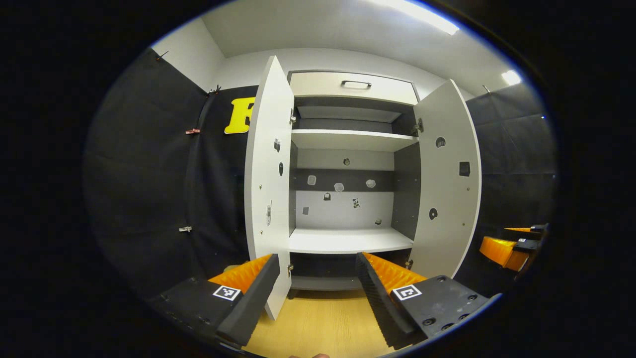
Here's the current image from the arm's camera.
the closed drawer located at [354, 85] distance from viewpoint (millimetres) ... 505
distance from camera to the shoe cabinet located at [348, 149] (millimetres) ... 774
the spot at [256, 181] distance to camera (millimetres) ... 283
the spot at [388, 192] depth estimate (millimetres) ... 774
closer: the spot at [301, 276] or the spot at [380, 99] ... spot at [380, 99]
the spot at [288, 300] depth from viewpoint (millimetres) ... 513
